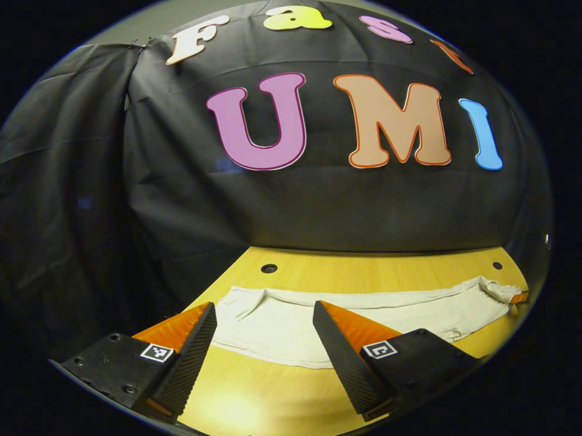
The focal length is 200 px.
**Question:** How far does the surface at (217,134) lie from the point of view of this shot (cm)? Answer in JSON.
**Answer:** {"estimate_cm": 50.2}

**Question:** Find which of the surface at (364,221) and the surface at (256,122) lies farther from the camera. Answer in JSON.
**Answer:** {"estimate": "surface at (364,221)"}

**Question:** Measure the surface at (393,163) to the surface at (256,122), straight line. In cm, please. Answer in JSON.
**Answer:** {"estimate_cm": 38.4}

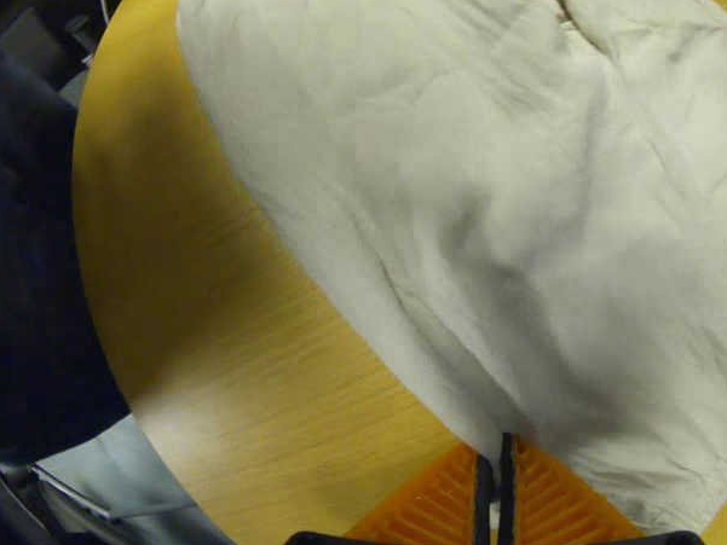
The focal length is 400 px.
**Question:** How far does the surface at (634,129) lie from the point of view of this shot (cm)? Answer in JSON.
**Answer:** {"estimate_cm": 13.2}

**Question:** Find which of the surface at (484,369) and the surface at (363,102) lies farther from the camera. Answer in JSON.
**Answer:** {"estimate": "surface at (363,102)"}

**Question:** Measure the surface at (634,129) to the surface at (266,174), straight line. In cm, please. Answer in JSON.
**Answer:** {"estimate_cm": 16.7}

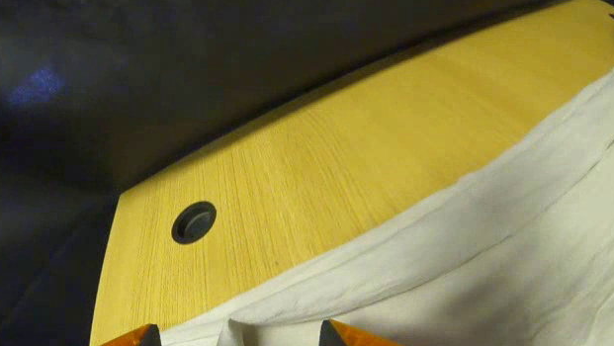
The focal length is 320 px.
**Question:** How far does the surface at (456,266) lie from the point of view of this shot (cm)? Answer in JSON.
**Answer:** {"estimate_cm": 16.7}

**Question:** Find which of the surface at (459,30) and the surface at (319,269) lies farther from the camera. Answer in JSON.
**Answer:** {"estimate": "surface at (459,30)"}

**Question:** Measure the surface at (459,30) to the surface at (456,266), straight line. In cm, please. Answer in JSON.
**Answer:** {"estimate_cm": 34.6}

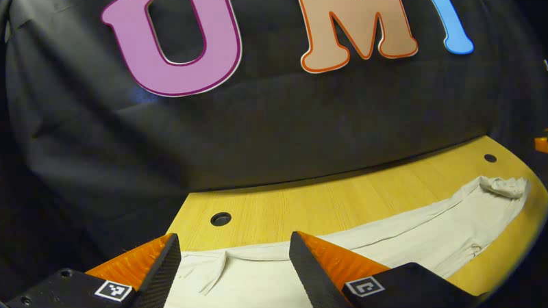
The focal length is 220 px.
**Question:** How far does the surface at (374,9) lie from the point of view of this shot (cm)? Answer in JSON.
**Answer:** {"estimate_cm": 31.9}

**Question:** Measure the surface at (288,235) to the surface at (390,139), straight line. In cm, please. Answer in JSON.
**Answer:** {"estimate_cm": 35.6}

